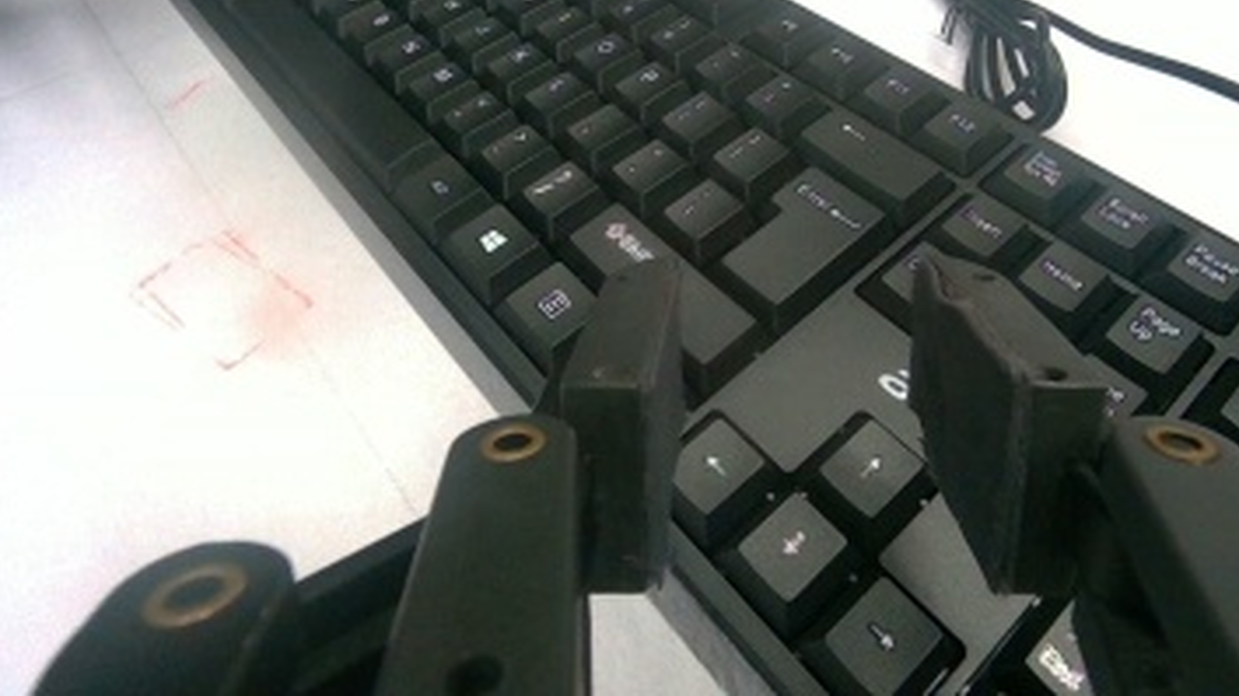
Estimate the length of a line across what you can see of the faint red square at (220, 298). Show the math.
Physical size ≈ 2.5 cm
Edges: (188, 338), (255, 257)
Size in pixels = √((255 − 188)² + (338 − 257)²) = 105 px
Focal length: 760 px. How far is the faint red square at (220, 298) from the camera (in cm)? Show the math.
Depth = focal length × physical size / size in pixels = 760 × 2.5 / 105 = 18.1 cm
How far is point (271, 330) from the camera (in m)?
0.178
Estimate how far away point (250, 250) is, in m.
0.195
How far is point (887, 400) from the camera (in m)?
0.140
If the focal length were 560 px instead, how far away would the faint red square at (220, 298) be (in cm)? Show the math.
Depth = focal length × physical size / size in pixels = 560 × 2.5 / 105 = 13.3 cm
